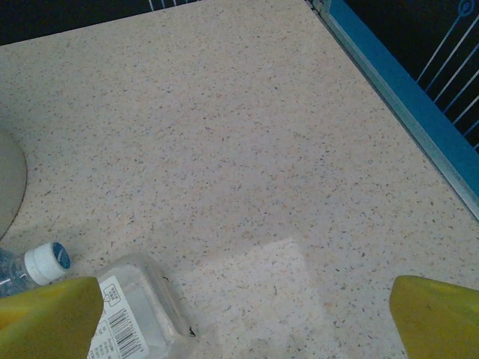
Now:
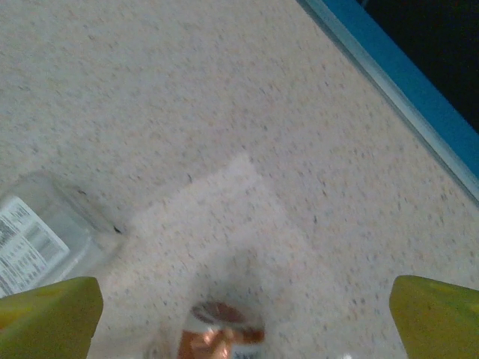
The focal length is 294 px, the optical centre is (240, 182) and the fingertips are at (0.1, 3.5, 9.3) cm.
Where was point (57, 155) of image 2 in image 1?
[150, 230]
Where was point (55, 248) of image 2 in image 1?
[135, 345]
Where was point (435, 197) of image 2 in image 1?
out of view
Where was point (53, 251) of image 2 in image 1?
[132, 348]
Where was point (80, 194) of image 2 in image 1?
[164, 280]
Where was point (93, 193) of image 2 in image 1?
[174, 280]
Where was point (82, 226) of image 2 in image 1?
[164, 323]
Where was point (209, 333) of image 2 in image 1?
out of view
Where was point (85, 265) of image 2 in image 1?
out of view
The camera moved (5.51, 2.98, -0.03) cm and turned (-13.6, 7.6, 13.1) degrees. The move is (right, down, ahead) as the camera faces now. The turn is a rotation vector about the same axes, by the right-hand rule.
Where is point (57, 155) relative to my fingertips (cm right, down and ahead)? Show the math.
In image 1: (150, 230)
Lens distortion: small
With the camera's turn undone = (150, 230) rotated by (13.6, -7.6, -13.1) degrees = (114, 185)
Shift in x = 114 - 57 = 57 px
Pixels from centre = 114 - 240 = -126 px
Depth = (focal length · move right - pixels from centre · move ahead) / shift = (294 · 5.51 - (-126) · (-0.03)) / 57 = (1619.94 - 3.78) / 57 = 1616.16 / 57 = 28.4 cm
Right of the camera ≈ -17.9 cm
Down from the camera ≈ -2.7 cm
From the fingertips = (right, down, depth) - fingertips = (-17.9, -2.7, 28.4) - (0.1, 3.5, 9.3) = (-18.0, -6.2, 19.1) cm
If I closed now, would that point be between the fingertips? no
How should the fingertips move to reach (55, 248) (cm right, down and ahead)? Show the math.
In image 1: (135, 345)
Lens distortion: small
With the camera's turn undone = (135, 345) rotated by (13.6, -7.6, -13.1) degrees = (133, 291)
Shift in x = 133 - 55 = 78 px
Pixels from centre = 133 - 240 = -107 px
Depth = (focal length · move right - pixels from centre · move ahead) / shift = (294 · 5.51 - (-107) · (-0.03)) / 78 = (1619.94 - 3.21) / 78 = 1616.73 / 78 = 20.7 cm
Right of the camera ≈ -13.2 cm
Down from the camera ≈ 4.7 cm
From the fingertips = (right, down, depth) - fingertips = (-13.2, 4.7, 20.7) - (0.1, 3.5, 9.3) = (-13.3, 1.2, 11.4) cm
If I closed now, would that point be between the fingertips? no
